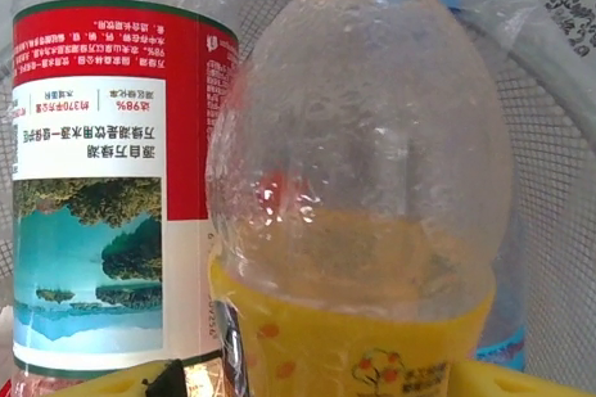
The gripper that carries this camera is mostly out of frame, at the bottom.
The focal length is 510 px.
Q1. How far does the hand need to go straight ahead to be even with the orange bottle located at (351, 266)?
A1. Along the gripper's pointing direction, the orange bottle located at (351, 266) lies ahead of the fingertips by 0.014 m.

